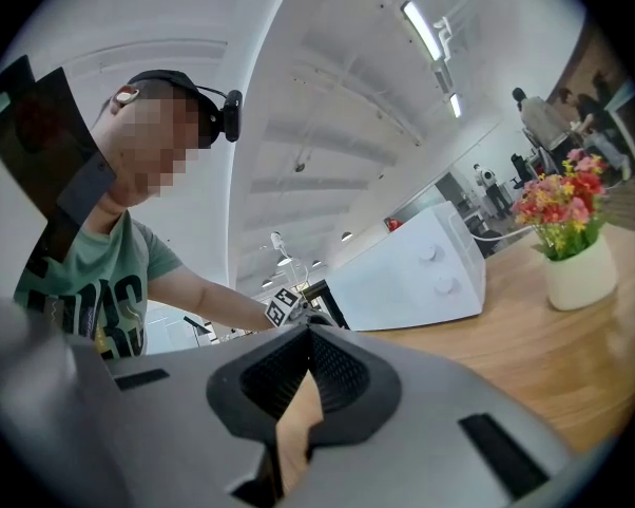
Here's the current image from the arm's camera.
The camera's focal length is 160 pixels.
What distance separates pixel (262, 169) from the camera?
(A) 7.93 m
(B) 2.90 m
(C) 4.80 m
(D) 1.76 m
(B)
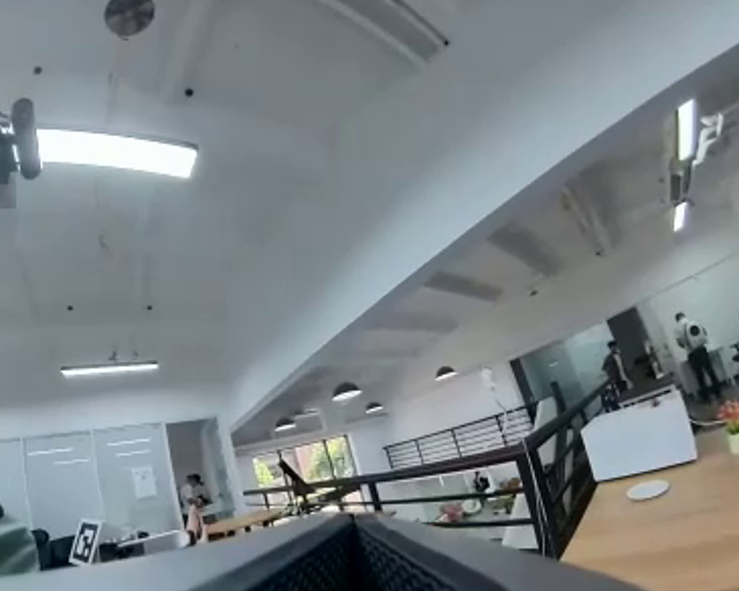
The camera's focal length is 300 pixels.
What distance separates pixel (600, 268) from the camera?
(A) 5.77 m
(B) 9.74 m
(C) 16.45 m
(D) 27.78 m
(A)
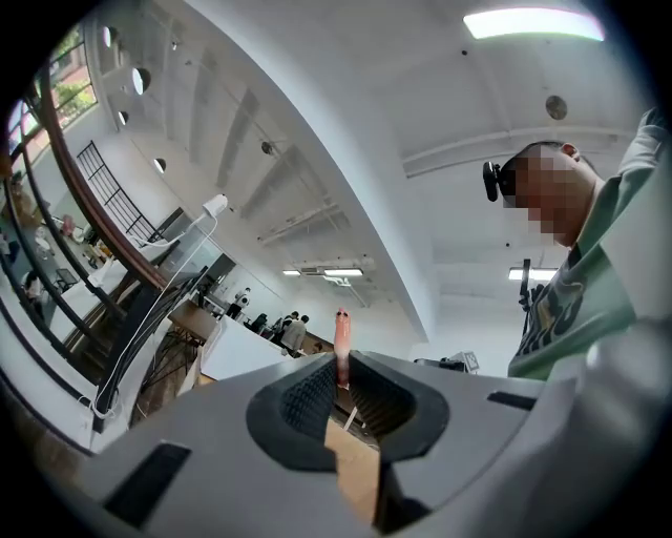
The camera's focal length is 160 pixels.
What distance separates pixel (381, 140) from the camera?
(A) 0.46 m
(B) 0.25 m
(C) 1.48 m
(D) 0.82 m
(C)
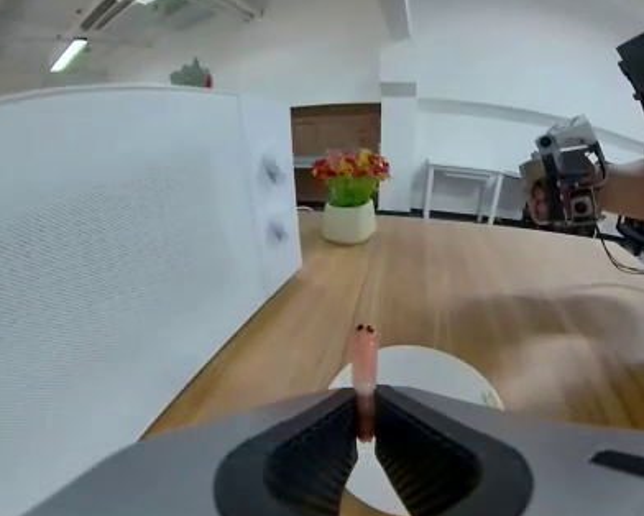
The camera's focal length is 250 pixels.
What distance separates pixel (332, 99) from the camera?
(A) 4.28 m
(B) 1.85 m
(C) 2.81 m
(C)
